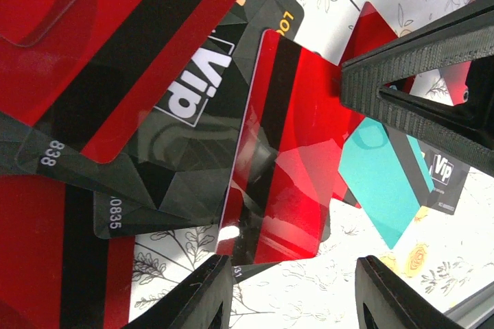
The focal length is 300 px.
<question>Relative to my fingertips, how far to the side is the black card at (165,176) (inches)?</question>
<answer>My estimate is 1.6 inches to the left.</answer>
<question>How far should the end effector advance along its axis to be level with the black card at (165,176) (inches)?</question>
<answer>The black card at (165,176) is 0.3 inches ahead.</answer>
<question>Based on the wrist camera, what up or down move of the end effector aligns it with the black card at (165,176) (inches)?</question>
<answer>Move 1.2 inches up.</answer>
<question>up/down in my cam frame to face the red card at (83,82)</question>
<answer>Looks like up.</answer>
